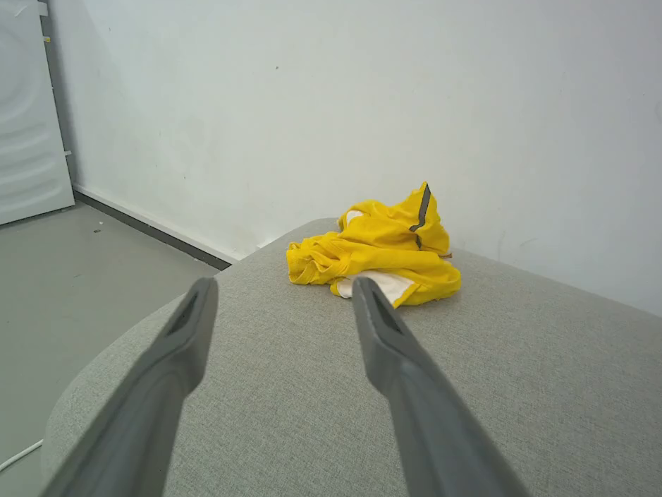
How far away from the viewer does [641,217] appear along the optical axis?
1.773 feet

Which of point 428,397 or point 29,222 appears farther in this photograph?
point 29,222

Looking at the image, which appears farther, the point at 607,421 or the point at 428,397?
the point at 607,421

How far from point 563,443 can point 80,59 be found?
145.7 cm

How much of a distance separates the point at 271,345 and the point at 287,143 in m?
0.578

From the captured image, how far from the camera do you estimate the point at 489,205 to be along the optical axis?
0.638 metres

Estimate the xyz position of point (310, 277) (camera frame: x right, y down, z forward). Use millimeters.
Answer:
(-23, 32, 384)

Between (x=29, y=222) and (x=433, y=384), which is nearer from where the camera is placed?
(x=433, y=384)

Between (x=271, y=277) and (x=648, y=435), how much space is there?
1.142 feet

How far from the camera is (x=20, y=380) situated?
0.640 meters

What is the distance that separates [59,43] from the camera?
1.051 meters

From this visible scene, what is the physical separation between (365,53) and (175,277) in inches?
32.04

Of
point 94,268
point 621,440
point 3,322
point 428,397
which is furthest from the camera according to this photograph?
point 94,268

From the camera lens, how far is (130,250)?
3.726 feet

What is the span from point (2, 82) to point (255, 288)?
1198 mm

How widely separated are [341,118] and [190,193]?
1.814 feet

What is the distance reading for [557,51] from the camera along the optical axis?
51.2 centimetres

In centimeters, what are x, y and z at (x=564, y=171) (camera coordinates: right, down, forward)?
(36.2, -12.0, 56.6)

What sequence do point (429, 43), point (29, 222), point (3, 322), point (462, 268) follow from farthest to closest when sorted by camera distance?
point (29, 222)
point (3, 322)
point (429, 43)
point (462, 268)

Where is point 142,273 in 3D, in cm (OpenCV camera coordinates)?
(-58.7, 8.0, 103.8)

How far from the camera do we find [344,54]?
650 mm

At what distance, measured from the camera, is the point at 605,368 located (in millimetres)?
322

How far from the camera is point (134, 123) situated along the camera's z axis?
1019 mm
